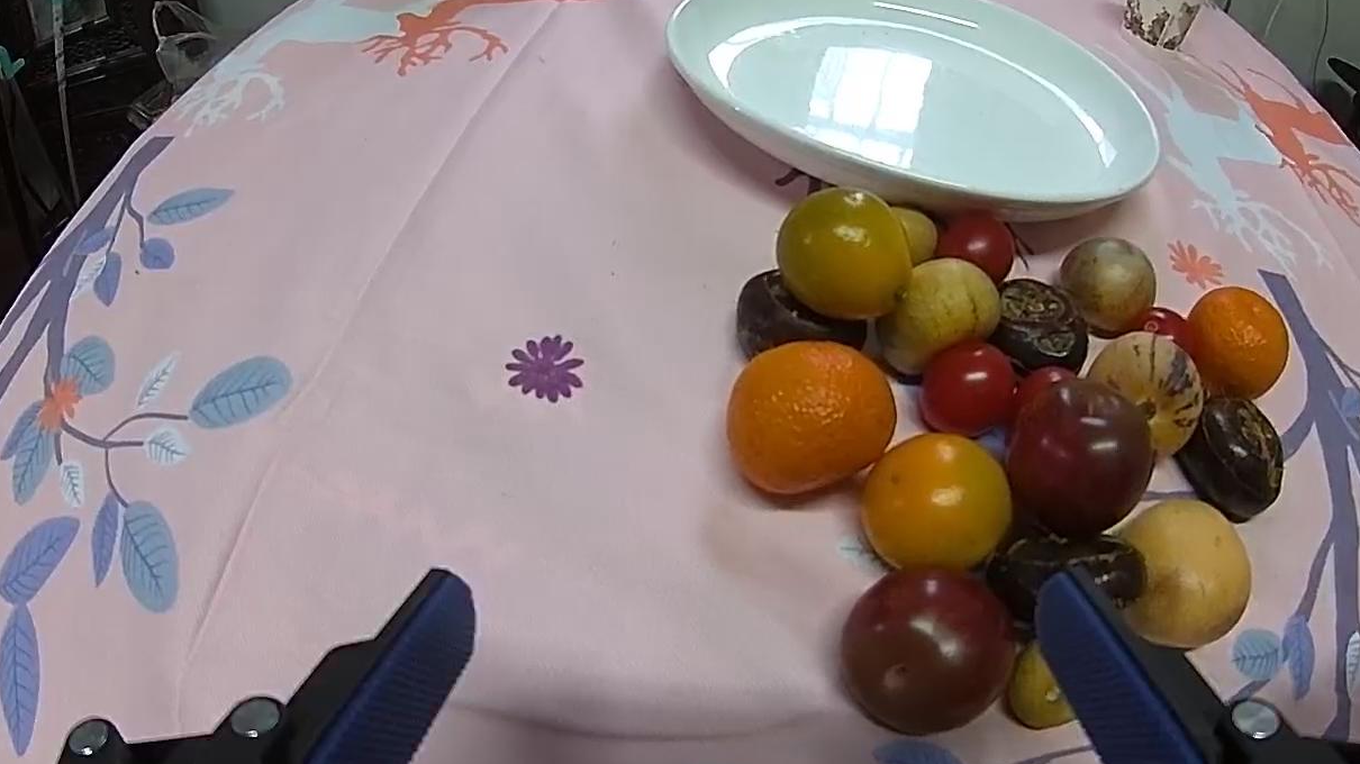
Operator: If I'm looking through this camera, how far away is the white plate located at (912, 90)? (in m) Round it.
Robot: 0.34
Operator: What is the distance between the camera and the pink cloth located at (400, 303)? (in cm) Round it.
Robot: 22
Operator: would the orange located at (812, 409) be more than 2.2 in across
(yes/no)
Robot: No
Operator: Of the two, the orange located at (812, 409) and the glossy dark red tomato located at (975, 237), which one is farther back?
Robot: glossy dark red tomato
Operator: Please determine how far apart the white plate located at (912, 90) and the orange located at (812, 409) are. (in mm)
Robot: 244
